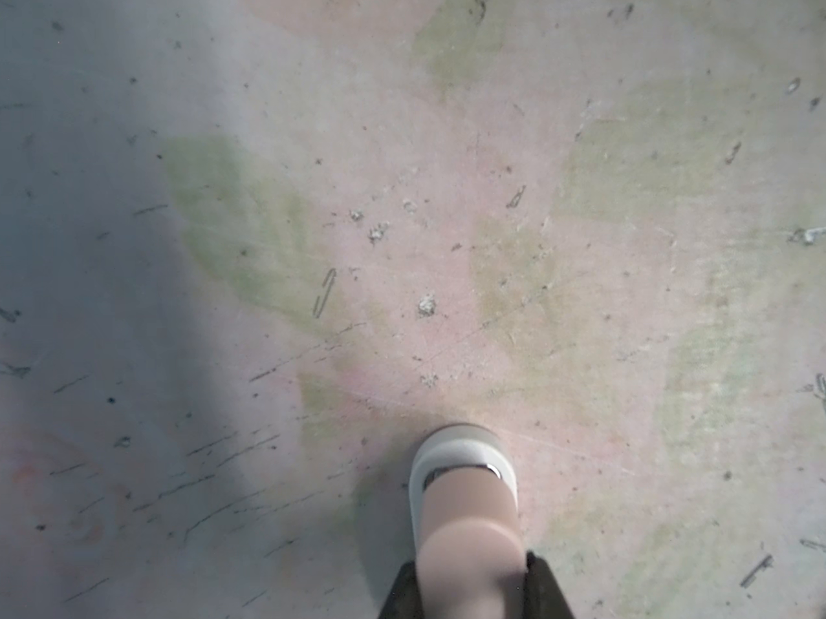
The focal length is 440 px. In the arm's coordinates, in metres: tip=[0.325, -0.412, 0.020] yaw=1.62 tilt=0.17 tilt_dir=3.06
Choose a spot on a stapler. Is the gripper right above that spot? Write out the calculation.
Stapler: at (466, 493)
Where the gripper would land: (468, 578)
Error right in the picture ≈ 0.000 m
Error up in the picture ≈ 0.019 m
Picture right, in the arm's axes = (cos(yaw), sin(yaw)) = (cos(1.62), sin(1.62)) = (-0.049, 0.999)
Picture up, in the arm's axes = (-sin(yaw), cos(yaw)) = (-0.999, -0.049)
Move = error right × picture right + error up × picture up = 0.000 × (-0.049, 0.999) + 0.019 × (-0.999, -0.049) = (-0.019, -0.001) m
Goal = tip + move = (0.325, -0.412) + (-0.019, -0.001) = (0.306, -0.413) m
Length of the move = √((-0.019)² + (-0.001)²) = 0.019 m
Lined up (within 0.02 m)? 0.019 < 0.02, so yes
